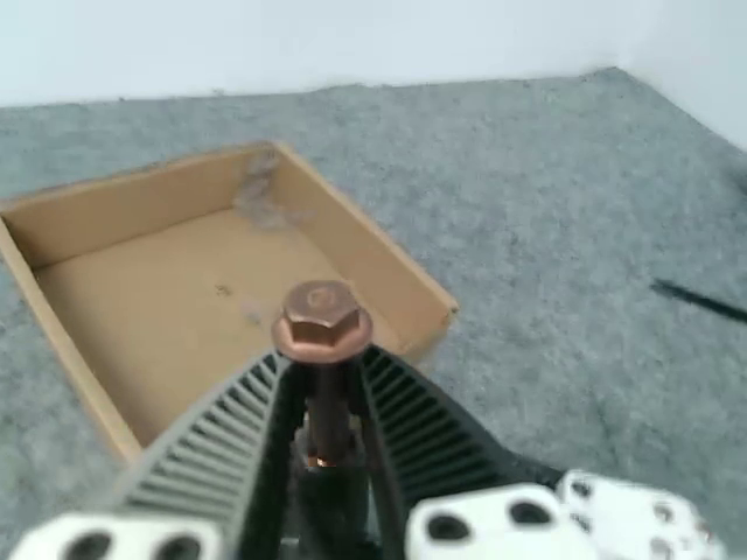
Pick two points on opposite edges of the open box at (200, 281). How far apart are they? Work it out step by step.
Actual size ≈ 16.0 cm
Edge pixels: (48, 335), (372, 222)
Size in the image = √((372 - 48)² + (335 - 222)²) = 343 px
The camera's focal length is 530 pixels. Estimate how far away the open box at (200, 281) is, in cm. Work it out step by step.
Distance = focal length × actual size / size in the image = 530 × 16.0 / 343 = 24.7 cm
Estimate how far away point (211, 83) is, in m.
0.414
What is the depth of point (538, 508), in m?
0.075
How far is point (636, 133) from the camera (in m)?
0.514
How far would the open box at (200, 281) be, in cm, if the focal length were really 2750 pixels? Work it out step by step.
Distance = focal length × actual size / size in the image = 2750 × 16.0 / 343 = 128.3 cm
